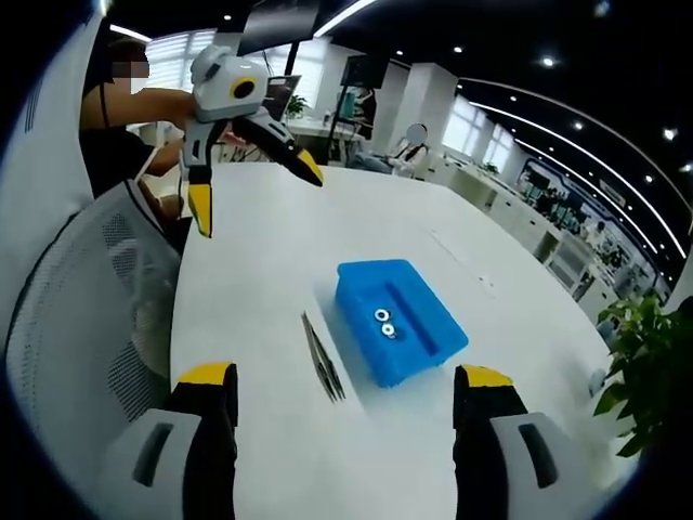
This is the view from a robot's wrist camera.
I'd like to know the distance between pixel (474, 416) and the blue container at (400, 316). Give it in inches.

Close to 10.6 in.

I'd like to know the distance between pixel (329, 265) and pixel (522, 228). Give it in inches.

Close to 99.4 in.

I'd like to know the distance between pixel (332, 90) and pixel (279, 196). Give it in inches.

Close to 160.9 in.

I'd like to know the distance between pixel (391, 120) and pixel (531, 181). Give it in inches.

Close to 134.3 in.

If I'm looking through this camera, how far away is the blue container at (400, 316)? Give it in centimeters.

Looks like 32.8 cm.

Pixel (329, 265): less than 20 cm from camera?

no

